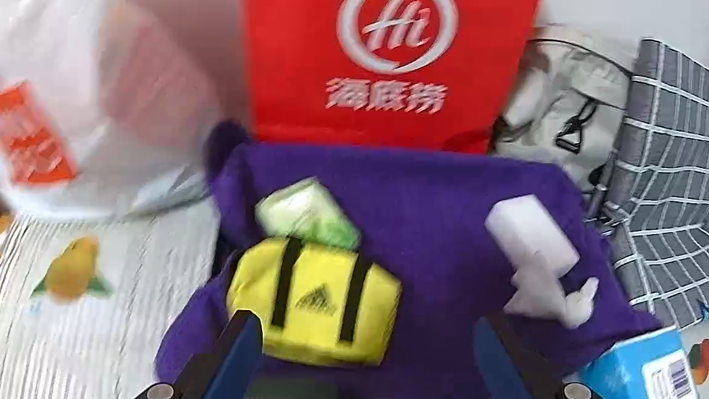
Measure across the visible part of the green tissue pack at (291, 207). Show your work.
Actual size ≈ 7.1 cm
Endpoints: (259, 202), (346, 217)
Size in the image = sqrt((346 - 259)^2 + (217 - 202)^2) = 88 px
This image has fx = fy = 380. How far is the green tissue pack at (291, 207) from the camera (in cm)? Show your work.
Depth = focal length * actual size / size in the image = 380 * 7.1 / 88 = 30.7 cm
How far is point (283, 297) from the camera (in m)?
0.244
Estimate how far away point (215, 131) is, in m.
0.309
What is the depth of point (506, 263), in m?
0.319
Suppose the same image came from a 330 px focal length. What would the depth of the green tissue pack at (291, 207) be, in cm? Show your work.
Depth = focal length * actual size / size in the image = 330 * 7.1 / 88 = 26.6 cm
